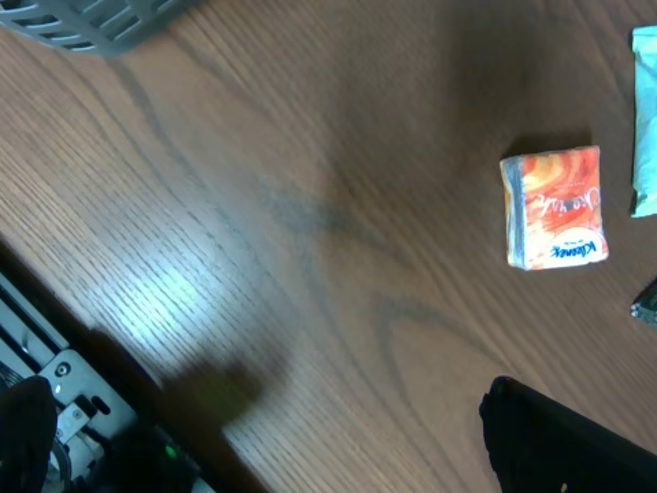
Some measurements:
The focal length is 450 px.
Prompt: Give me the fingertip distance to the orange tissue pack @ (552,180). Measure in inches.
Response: The Euclidean distance from the gripper fingertips to the orange tissue pack @ (552,180) is 10.3 inches.

